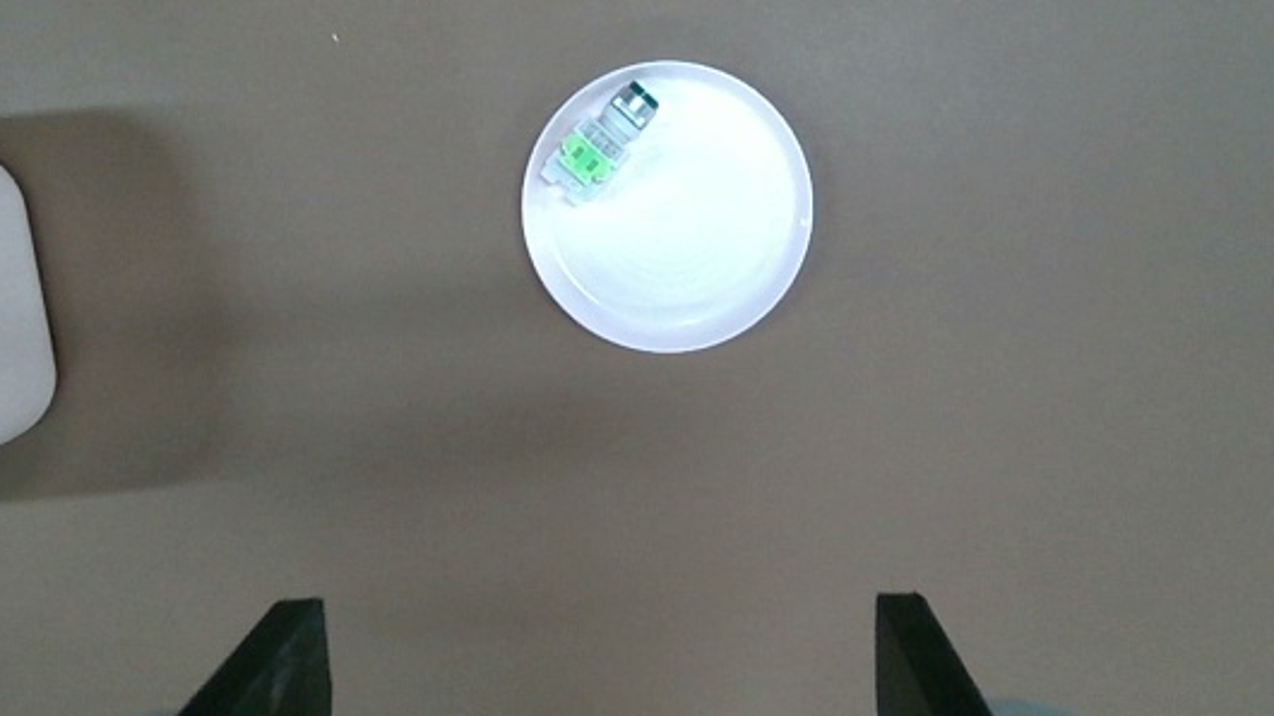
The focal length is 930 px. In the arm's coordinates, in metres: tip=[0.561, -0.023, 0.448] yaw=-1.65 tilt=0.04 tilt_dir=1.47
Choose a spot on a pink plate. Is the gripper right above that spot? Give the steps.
Pink plate: at (698, 258)
Where the gripper would land: (668, 288)
Error right in the image: about 0.020 m
Error up in the image: about 0.020 m
Image right, in the arm's axes = (cos(yaw), sin(yaw)) = (cos(-1.65), sin(-1.65)) = (-0.079, -0.997)
Image up, in the arm's axes = (-sin(yaw), cos(yaw)) = (0.997, -0.079)
Move = error right * image right + error up * image up = 0.020 * (-0.079, -0.997) + 0.020 * (0.997, -0.079) = (0.018, -0.022) m
Target = tip + move = (0.561, -0.023) + (0.018, -0.022) = (0.579, -0.045) m
Distance to move = sqrt(0.018^2 + (-0.022)^2) = 0.028 m
Lined up (within 0.02 m)? 0.028 >= 0.02, so no
